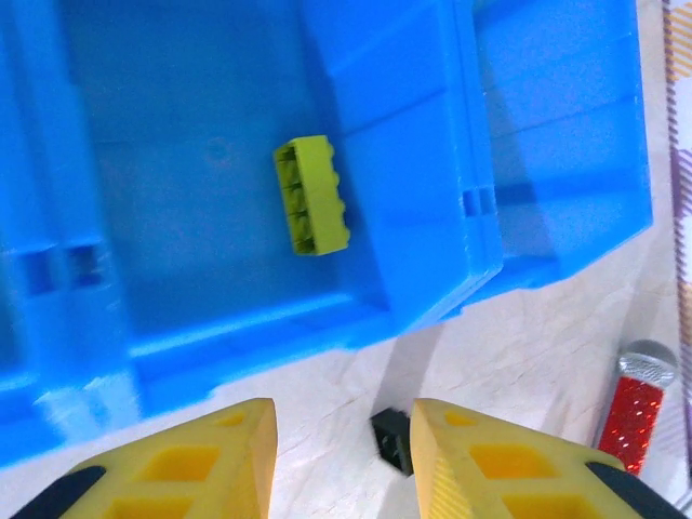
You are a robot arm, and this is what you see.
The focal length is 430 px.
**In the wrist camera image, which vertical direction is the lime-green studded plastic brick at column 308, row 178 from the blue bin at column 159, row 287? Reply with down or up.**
Up.

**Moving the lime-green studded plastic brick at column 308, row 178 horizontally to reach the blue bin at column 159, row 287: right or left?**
Left.

